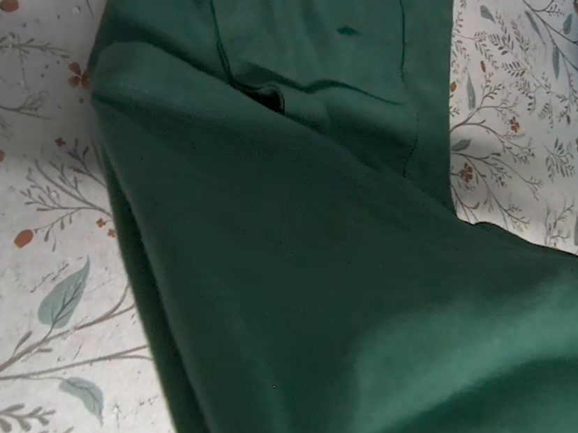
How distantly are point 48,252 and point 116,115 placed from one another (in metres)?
0.07

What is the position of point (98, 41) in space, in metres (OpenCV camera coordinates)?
(-0.091, -0.079, 0.231)

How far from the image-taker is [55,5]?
22.4 cm

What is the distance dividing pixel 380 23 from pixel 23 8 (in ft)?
0.72

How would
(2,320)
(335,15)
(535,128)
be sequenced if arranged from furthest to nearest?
1. (535,128)
2. (335,15)
3. (2,320)

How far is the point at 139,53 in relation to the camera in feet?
0.74

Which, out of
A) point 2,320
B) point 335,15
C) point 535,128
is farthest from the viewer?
point 535,128

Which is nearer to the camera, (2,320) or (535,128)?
(2,320)

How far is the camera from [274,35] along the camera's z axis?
0.900ft

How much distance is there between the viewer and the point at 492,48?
42.3 cm

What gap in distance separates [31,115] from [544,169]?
1.464 feet

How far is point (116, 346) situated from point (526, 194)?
38.3cm

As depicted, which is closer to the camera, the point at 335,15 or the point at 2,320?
the point at 2,320

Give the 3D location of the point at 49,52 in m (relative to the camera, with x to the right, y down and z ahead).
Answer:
(-0.110, -0.070, 0.222)

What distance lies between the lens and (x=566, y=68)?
0.50m

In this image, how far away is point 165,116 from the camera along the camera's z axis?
0.23 meters

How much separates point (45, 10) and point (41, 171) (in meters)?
0.07

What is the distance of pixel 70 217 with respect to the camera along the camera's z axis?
22.2 cm

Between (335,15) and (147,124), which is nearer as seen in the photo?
(147,124)

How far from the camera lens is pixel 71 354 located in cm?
21.9

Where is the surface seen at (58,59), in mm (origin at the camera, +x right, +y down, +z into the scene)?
(-106, -68, 224)

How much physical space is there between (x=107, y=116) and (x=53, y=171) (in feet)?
0.12

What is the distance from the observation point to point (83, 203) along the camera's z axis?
0.742 feet
